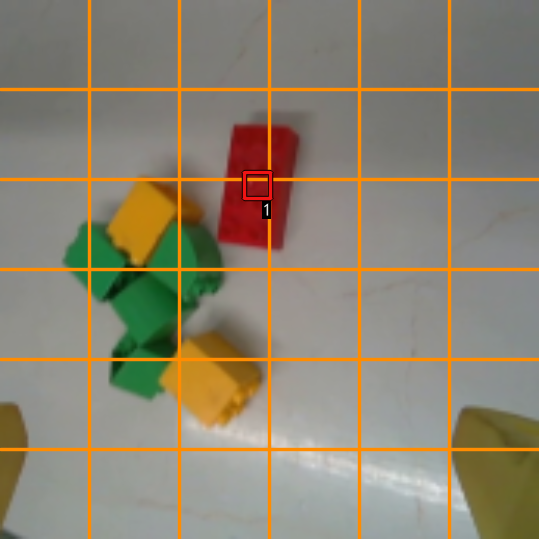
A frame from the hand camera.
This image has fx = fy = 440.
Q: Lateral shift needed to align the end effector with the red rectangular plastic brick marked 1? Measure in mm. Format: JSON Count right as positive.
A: {"right_mm": 10}
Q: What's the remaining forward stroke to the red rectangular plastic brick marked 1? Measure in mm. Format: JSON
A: {"estimate_mm": 156}
